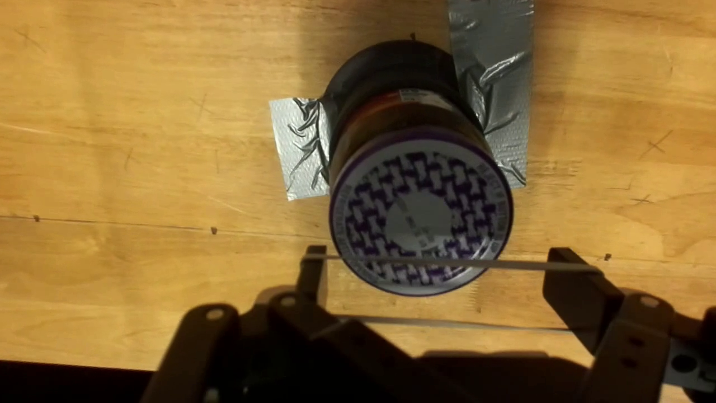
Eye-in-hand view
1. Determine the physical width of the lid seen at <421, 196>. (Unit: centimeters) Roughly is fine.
It measures about 6 cm.
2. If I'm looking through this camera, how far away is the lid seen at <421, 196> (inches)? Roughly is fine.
I'd say 6 in.
